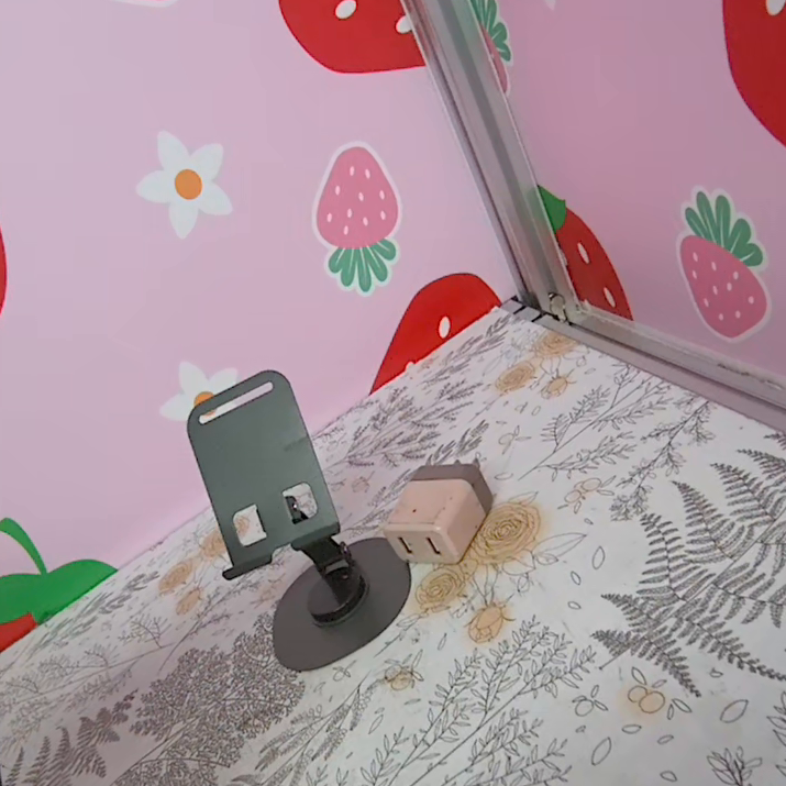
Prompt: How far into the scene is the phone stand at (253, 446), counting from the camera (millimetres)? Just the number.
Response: 357

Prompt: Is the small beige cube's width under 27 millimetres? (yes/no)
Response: No

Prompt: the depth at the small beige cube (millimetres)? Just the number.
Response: 368

